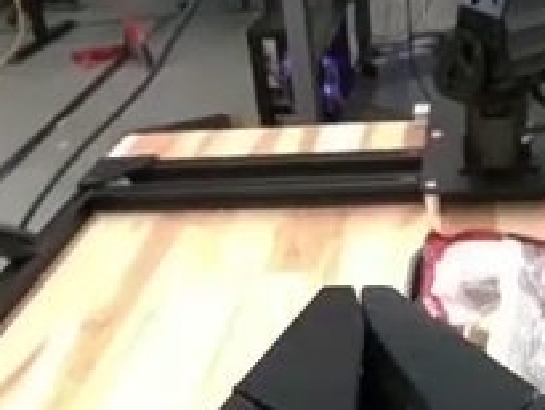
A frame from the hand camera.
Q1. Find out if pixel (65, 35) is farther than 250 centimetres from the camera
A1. yes

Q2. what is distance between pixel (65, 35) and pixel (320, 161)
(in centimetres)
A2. 432.0 centimetres

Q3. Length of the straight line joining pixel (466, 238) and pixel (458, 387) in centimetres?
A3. 41.8 centimetres

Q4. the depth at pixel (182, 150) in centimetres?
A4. 89.4 centimetres

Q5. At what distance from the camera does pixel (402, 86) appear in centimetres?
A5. 296.4 centimetres

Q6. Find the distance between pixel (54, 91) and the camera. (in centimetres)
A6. 394.1 centimetres

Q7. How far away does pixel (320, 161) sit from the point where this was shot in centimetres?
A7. 79.6 centimetres

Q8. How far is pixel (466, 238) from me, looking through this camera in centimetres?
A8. 48.4 centimetres

